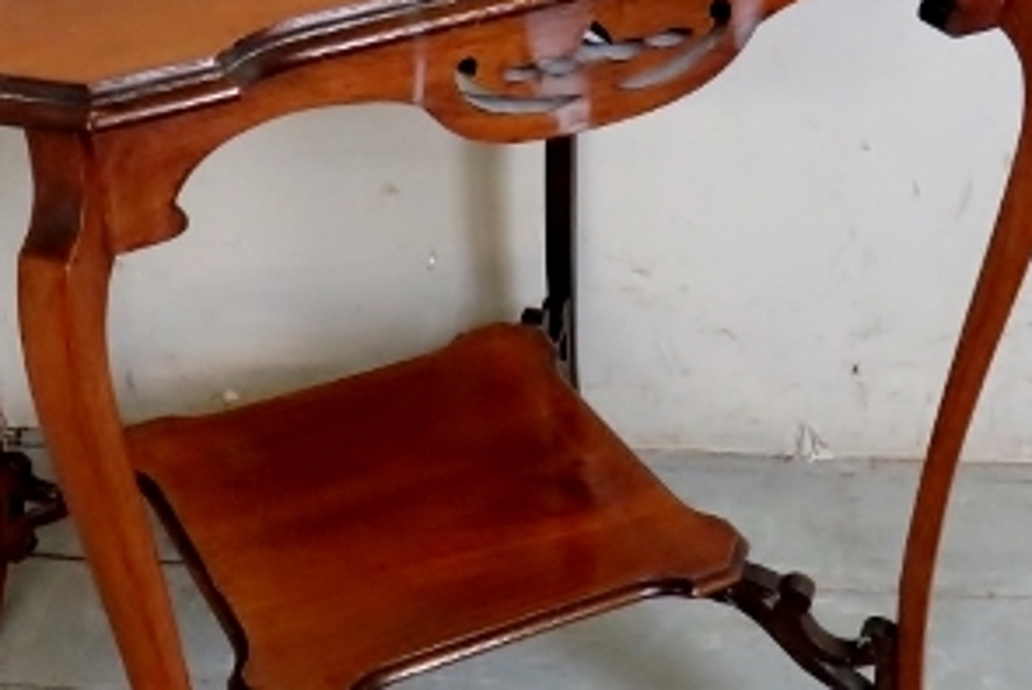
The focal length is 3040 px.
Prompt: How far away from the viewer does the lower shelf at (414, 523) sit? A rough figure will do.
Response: 203 cm

